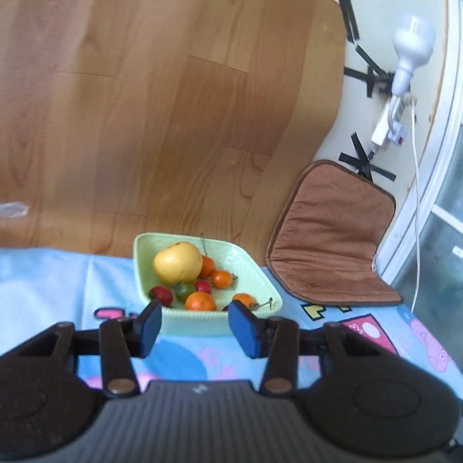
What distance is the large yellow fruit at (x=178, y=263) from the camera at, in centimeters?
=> 33.6 centimeters
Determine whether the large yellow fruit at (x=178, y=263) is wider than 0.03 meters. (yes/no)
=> yes
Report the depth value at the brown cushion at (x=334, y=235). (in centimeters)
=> 54.5 centimeters
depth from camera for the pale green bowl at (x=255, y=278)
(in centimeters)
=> 37.4 centimeters
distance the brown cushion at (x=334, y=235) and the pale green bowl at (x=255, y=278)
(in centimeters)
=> 29.0 centimeters
